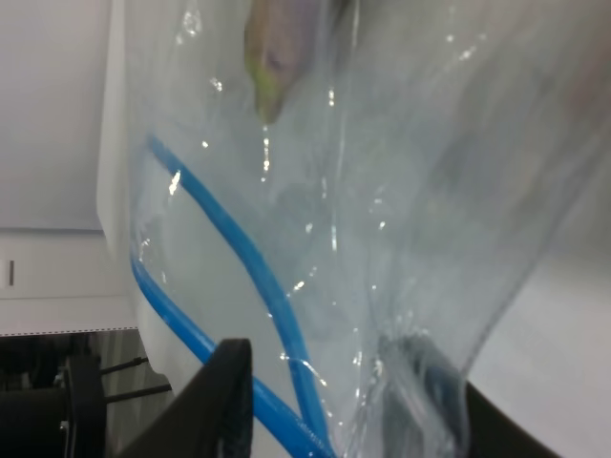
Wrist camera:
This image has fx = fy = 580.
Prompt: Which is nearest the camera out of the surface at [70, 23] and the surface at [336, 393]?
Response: The surface at [336, 393].

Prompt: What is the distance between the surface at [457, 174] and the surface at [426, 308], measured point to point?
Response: 4.7 centimetres.

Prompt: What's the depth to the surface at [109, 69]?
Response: 73.1 centimetres.

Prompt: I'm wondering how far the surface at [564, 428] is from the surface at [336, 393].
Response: 14.7 centimetres.

